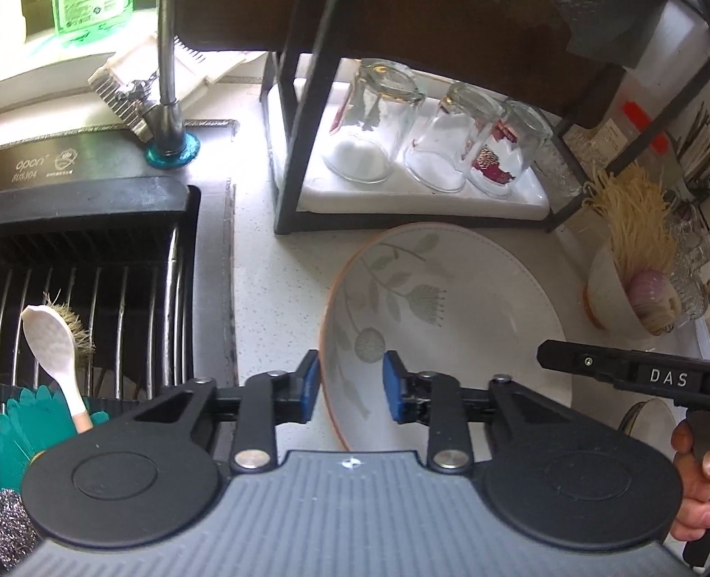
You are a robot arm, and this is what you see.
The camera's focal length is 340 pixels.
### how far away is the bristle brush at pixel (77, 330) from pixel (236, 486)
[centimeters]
Approx. 24.2 centimeters.

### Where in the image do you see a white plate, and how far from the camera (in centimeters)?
(448, 321), 23.2 centimeters

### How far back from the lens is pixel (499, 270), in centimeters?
Approx. 23.1 centimeters.

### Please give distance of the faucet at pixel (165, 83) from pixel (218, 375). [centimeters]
Approx. 18.9 centimeters.

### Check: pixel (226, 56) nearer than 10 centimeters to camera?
No.

